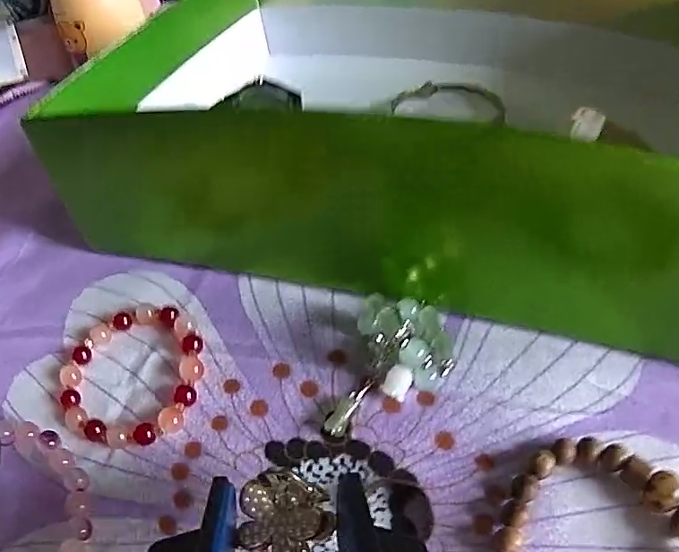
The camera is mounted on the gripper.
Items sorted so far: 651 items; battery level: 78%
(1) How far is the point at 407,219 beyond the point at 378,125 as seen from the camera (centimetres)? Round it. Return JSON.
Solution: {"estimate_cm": 2}
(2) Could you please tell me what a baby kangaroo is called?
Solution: A joey.
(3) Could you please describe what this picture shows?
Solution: A gripper holds a flower-shaped ornament over a purple floral cloth, with beaded bracelets, a green beaded piece and an open green box holding a few items nearby.
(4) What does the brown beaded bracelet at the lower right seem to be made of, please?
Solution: It seems to be made of wooden beads.
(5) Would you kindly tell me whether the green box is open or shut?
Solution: It is open.
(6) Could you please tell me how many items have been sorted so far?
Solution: So far, 651 items have been sorted.
